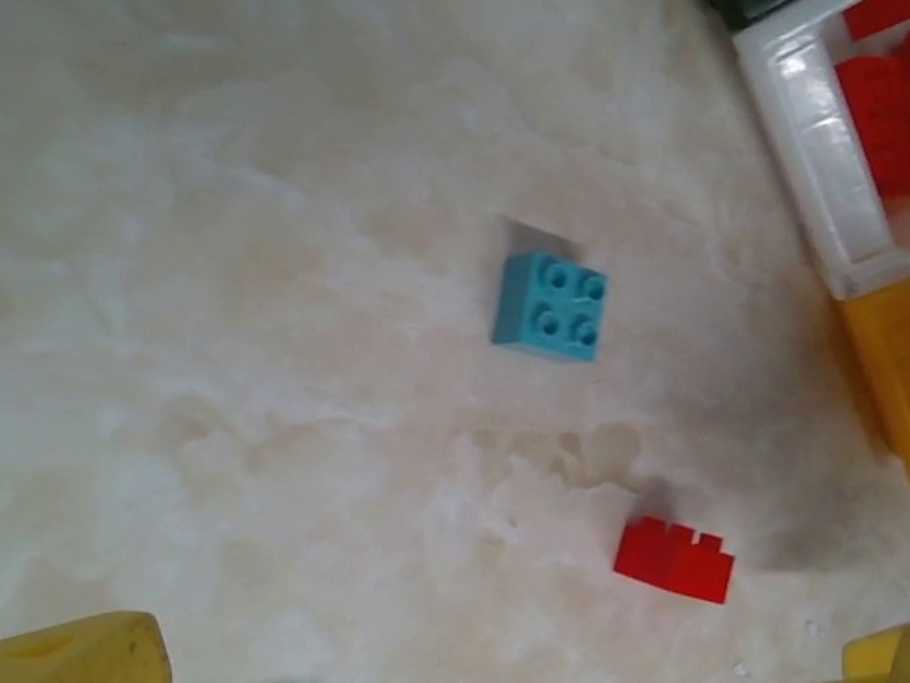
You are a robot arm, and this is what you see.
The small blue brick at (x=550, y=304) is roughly 36 mm across.
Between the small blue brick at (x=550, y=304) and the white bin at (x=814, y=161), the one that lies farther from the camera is the white bin.
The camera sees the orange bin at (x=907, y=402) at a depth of 334 mm.
